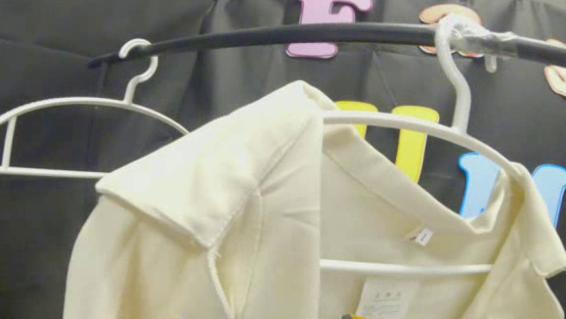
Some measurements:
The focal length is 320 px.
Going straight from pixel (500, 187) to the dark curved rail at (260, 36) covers 27 cm.
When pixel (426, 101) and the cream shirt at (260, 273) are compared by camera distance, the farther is pixel (426, 101).
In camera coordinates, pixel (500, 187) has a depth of 22 cm.
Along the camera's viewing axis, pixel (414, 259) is 21 cm out.
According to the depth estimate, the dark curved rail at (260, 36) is 28 cm from the camera.
